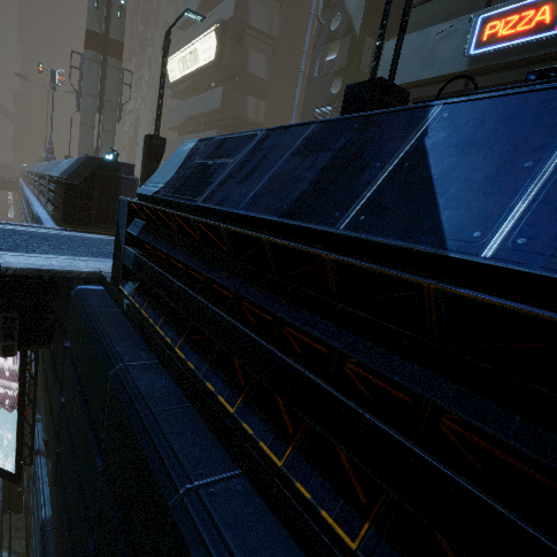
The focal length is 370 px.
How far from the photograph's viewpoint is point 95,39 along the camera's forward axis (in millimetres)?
22261

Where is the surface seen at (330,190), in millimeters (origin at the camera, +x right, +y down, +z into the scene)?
(267, -466, 1990)

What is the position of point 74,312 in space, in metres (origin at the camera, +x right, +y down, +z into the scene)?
(-2.71, 0.46, 4.69)

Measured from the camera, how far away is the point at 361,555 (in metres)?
1.40

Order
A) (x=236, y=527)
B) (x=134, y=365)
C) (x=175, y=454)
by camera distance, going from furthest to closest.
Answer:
(x=134, y=365)
(x=175, y=454)
(x=236, y=527)

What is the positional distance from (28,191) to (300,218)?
99.5 ft

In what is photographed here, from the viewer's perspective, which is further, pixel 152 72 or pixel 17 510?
pixel 152 72

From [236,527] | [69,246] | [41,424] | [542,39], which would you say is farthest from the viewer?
[41,424]

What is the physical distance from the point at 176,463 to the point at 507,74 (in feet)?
40.4

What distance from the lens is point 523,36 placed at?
31.4ft

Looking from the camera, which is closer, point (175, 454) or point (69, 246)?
point (175, 454)

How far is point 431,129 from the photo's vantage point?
1.84 metres

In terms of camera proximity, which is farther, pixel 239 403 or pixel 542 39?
pixel 542 39

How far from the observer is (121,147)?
2418 inches

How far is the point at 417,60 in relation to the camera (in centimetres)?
1196

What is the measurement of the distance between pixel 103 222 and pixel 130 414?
9462mm

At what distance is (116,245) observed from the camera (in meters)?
4.72

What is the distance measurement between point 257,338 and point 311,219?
717 millimetres

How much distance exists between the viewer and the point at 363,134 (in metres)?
2.18

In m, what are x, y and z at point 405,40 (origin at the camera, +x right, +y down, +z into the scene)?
(4.04, -7.62, 12.34)

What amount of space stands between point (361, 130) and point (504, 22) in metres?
10.9

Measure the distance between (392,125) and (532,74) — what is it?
1.30 meters

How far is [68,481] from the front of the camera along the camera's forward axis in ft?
15.2
